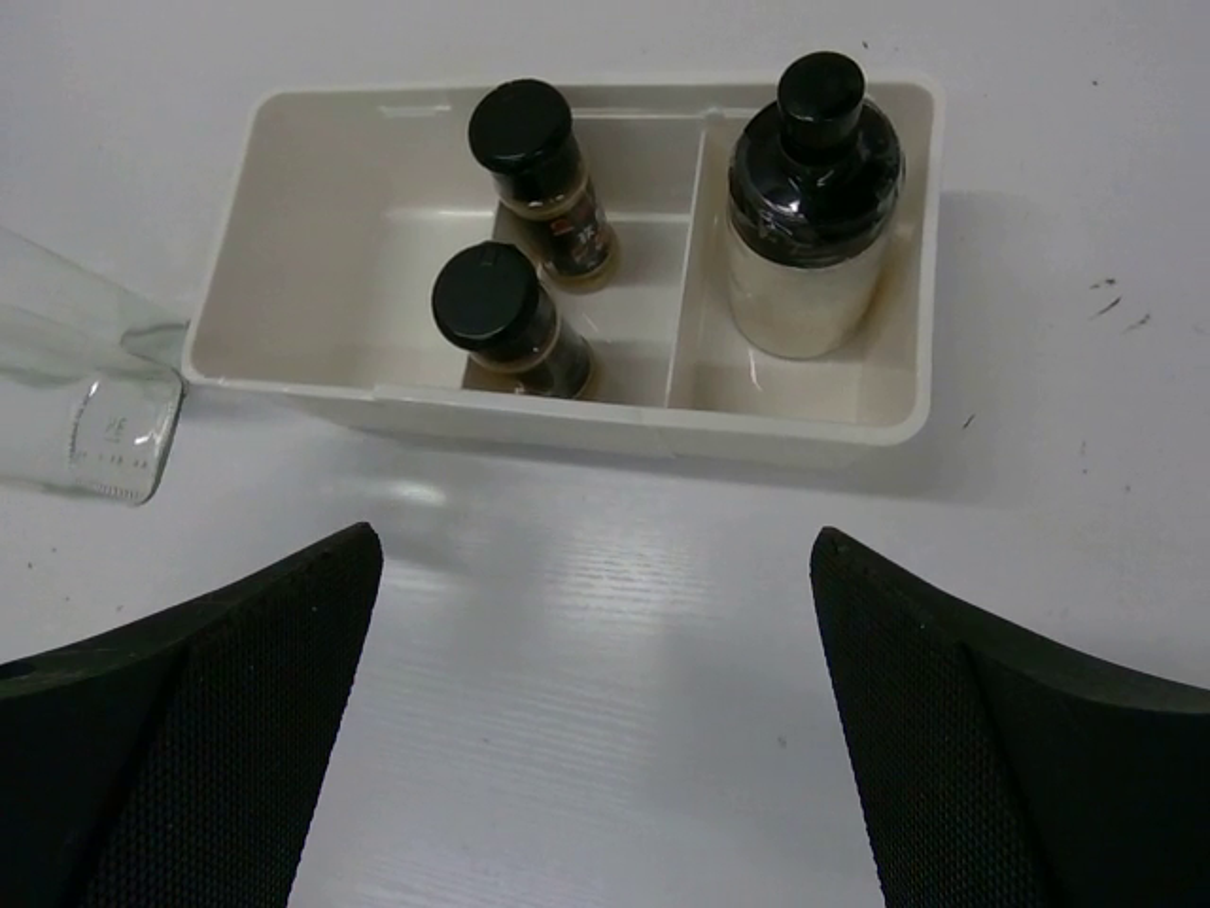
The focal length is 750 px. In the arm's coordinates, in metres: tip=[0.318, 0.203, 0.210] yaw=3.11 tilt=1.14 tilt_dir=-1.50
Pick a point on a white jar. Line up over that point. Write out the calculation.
White jar: pixel (813, 246)
Where the gripper would land: (714, 600)
Gap right in the image ≈ 0.050 m
Gap up in the image ≈ 0.109 m
Image right, in the arm's axes = (cos(yaw), sin(yaw)) = (cos(3.11), sin(3.11)) = (-1.000, 0.032)
Image up, in the arm's axes = (-sin(yaw), cos(yaw)) = (-0.032, -1.000)
Move = gap right × image right + gap up × image up = 0.050 × (-1.000, 0.032) + 0.109 × (-0.032, -1.000) = (-0.053, -0.107) m
New position = tip + move = (0.318, 0.203) + (-0.053, -0.107) = (0.265, 0.096) m
Length of the move = √((-0.053)² + (-0.107)²) = 0.119 m
Lined up already (within 0.02 m)? 0.119 ≥ 0.02, so no
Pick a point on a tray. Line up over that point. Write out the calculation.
Tray: pixel (568, 420)
Where the gripper would land: (714, 600)
Gap right in the image ≈ -0.042 m
Gap up in the image ≈ 0.061 m
Image right, in the arm's axes = (cos(yaw), sin(yaw)) = (cos(3.11), sin(3.11)) = (-1.000, 0.032)
Image up, in the arm's axes = (-sin(yaw), cos(yaw)) = (-0.032, -1.000)
Move = gap right × image right + gap up × image up = -0.042 × (-1.000, 0.032) + 0.061 × (-0.032, -1.000) = (0.040, -0.062) m
New position = tip + move = (0.318, 0.203) + (0.040, -0.062) = (0.358, 0.141) m
Length of the move = √(0.040² + (-0.062)²) = 0.074 m
Lined up already (within 0.02 m)? 0.074 ≥ 0.02, so no
